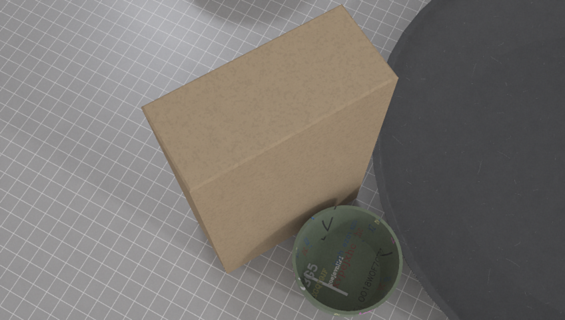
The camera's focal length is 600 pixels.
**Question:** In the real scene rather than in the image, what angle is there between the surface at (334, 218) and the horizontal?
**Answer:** 84 deg

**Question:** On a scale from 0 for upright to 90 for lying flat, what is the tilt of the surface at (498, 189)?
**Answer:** 90 deg

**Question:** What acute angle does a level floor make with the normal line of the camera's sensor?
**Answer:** 68 deg

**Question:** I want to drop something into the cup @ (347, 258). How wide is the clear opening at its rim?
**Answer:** 5 centimetres

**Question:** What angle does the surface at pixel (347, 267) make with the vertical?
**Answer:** 90 deg

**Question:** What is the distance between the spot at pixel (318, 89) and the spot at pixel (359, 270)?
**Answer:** 13 centimetres

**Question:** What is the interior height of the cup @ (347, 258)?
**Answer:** 3 centimetres

